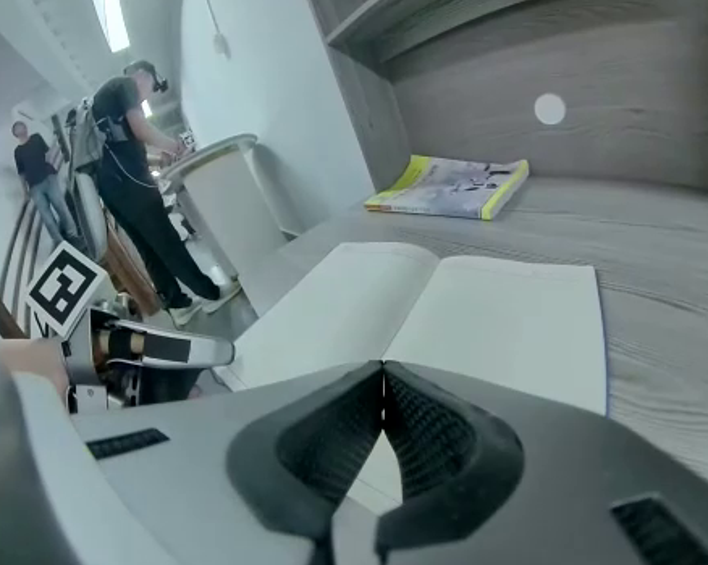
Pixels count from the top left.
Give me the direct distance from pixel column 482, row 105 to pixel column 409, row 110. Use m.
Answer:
0.17 meters
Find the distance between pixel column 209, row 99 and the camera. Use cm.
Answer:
140 centimeters
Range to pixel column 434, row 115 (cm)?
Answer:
40 centimeters
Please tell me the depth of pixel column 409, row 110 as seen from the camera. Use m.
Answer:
0.43 meters
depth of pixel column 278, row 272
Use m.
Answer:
0.39 meters
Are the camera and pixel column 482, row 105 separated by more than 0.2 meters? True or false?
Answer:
true
